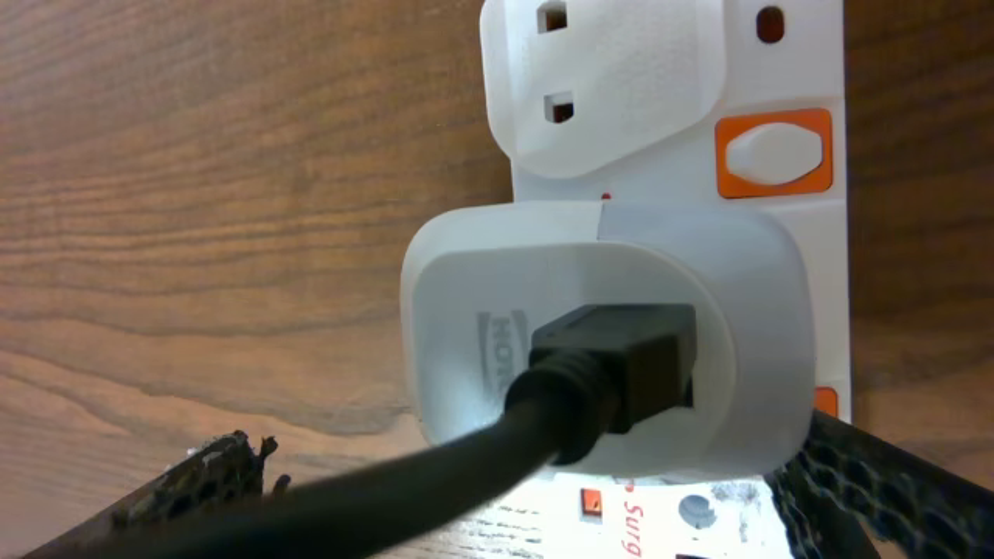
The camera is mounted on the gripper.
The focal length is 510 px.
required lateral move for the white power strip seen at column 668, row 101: Right.
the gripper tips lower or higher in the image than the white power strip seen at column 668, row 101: Lower.
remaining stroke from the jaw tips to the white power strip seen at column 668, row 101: 2.8 cm.
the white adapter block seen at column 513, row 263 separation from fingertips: 4.0 cm.
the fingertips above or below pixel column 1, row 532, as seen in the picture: Above.
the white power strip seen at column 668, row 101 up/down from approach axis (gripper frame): 6.2 cm up.
